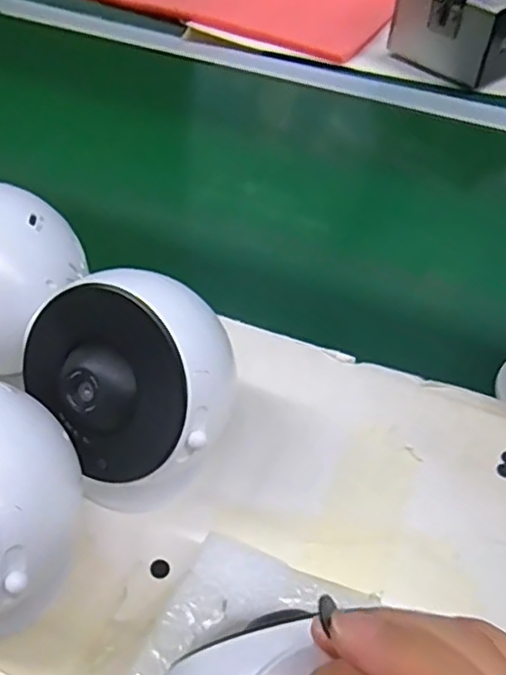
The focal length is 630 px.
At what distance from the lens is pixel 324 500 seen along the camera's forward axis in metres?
0.36

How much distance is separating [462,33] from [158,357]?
58.0cm

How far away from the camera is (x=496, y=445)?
39.3 cm

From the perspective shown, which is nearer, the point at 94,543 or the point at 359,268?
the point at 94,543

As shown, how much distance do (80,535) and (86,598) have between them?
0.111ft

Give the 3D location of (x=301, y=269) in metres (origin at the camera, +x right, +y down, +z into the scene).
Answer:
(0.103, -0.142, 1.386)

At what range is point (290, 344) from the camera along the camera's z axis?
0.43 meters

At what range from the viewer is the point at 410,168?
1254mm

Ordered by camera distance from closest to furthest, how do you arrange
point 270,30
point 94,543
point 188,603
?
point 188,603
point 94,543
point 270,30

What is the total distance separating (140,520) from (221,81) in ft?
3.60

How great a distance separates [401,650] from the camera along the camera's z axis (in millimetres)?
125

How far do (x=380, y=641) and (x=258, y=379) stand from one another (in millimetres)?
281

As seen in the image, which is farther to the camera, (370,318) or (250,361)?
(370,318)

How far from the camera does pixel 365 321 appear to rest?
4.481 ft

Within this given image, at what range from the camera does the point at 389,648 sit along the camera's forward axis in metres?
0.13

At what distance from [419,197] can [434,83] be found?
531mm

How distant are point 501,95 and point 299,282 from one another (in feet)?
2.27

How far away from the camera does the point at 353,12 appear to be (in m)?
0.83

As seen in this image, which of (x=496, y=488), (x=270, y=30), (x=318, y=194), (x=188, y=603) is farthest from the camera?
(x=318, y=194)

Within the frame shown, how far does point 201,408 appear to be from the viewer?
0.949 ft

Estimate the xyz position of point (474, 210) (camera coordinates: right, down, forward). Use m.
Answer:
(0.410, -0.232, 1.229)

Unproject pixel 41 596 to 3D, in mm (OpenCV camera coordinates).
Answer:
(-109, 133, 306)

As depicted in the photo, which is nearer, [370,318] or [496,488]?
[496,488]
